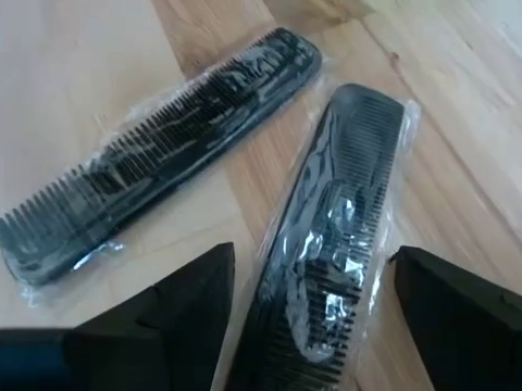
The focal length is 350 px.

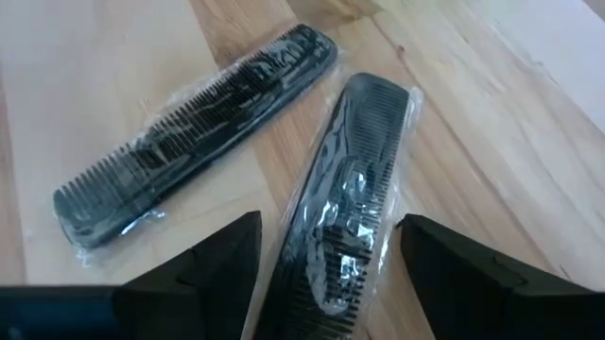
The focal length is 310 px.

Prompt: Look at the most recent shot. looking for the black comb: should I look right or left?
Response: Left

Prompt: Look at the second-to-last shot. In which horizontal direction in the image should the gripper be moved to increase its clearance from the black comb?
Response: Right

